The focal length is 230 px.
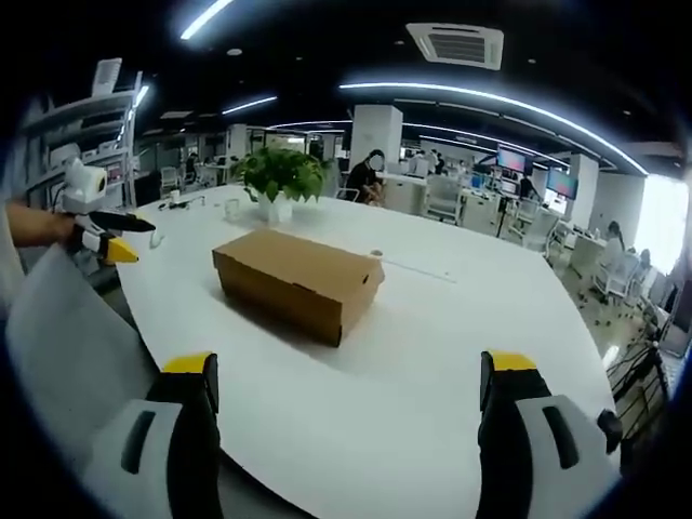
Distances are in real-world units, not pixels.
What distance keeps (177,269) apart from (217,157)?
22.746 ft

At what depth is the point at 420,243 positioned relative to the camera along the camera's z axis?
0.775 meters

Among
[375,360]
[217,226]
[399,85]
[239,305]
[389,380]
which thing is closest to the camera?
[389,380]

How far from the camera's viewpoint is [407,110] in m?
5.124

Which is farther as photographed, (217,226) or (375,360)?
(217,226)

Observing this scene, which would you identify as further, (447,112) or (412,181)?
(447,112)

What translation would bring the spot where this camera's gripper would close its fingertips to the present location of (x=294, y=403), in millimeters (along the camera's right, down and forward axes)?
(-76, 129, 107)

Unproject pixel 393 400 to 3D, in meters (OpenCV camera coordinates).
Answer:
(0.060, 0.189, 0.249)

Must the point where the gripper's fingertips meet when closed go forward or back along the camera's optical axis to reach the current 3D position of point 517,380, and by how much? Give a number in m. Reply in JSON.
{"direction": "back", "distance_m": 0.066}

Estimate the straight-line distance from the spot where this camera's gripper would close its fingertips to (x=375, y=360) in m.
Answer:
0.214

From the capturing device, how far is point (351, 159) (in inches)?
221.64

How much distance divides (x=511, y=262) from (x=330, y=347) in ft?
2.483

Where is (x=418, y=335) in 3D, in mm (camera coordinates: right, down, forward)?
(126, 139, 366)

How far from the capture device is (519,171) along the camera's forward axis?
7.753ft

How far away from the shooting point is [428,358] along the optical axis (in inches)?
12.54

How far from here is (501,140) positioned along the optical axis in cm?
466.4

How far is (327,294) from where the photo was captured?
0.999ft

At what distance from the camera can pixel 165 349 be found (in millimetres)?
260

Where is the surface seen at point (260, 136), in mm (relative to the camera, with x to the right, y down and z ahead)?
(-2477, -3402, 5540)

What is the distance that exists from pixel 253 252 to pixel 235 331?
0.151 meters

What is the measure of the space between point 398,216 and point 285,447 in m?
1.058

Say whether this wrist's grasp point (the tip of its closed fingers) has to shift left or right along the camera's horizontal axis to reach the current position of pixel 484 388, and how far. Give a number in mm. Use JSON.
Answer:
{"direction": "right", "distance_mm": 48}

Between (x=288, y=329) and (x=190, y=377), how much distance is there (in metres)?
0.304

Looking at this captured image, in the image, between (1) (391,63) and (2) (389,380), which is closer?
(2) (389,380)

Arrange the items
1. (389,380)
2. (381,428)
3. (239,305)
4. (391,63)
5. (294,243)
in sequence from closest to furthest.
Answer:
(381,428) → (389,380) → (239,305) → (294,243) → (391,63)

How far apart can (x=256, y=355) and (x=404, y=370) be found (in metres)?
0.221

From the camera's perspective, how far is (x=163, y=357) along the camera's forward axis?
9.66 inches
